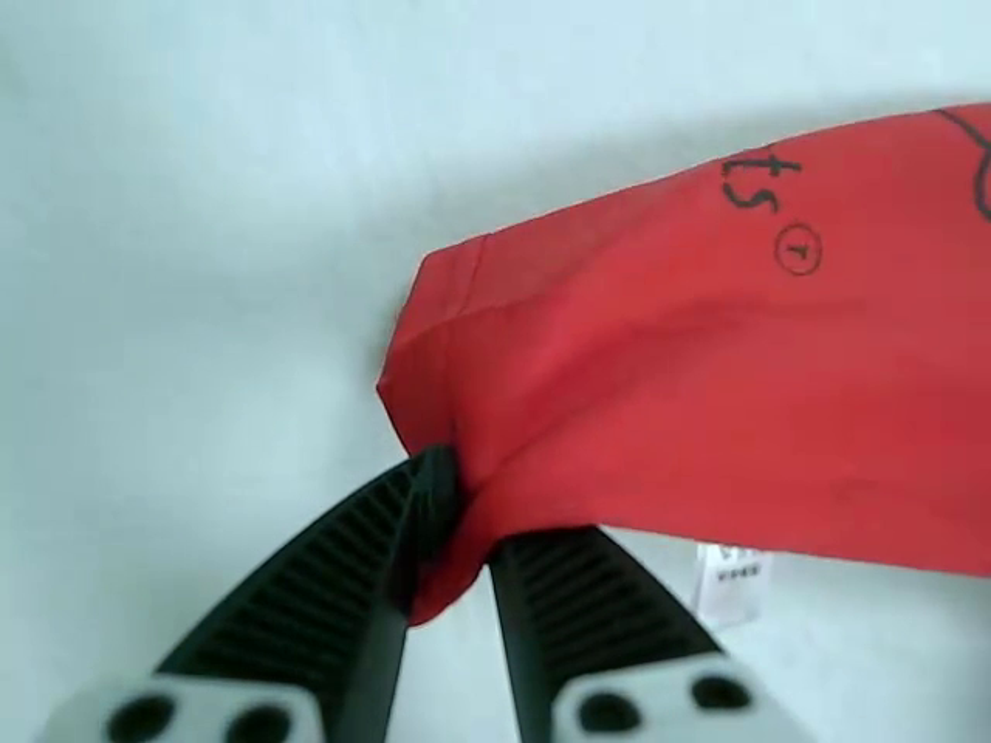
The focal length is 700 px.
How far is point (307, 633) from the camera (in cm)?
8.6
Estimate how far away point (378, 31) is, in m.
0.191
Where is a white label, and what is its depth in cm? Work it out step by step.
Location: (728, 582)
Opposite edges: (697, 585), (764, 594)
Apparent span = sqrt((764 - 697)^2 + (594 - 585)^2) = 68 px
Actual span: about 2.1 cm
Distance = focal length * actual span / apparent span = 700 * 2.1 / 68 = 21.6 cm
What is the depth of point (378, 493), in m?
0.119
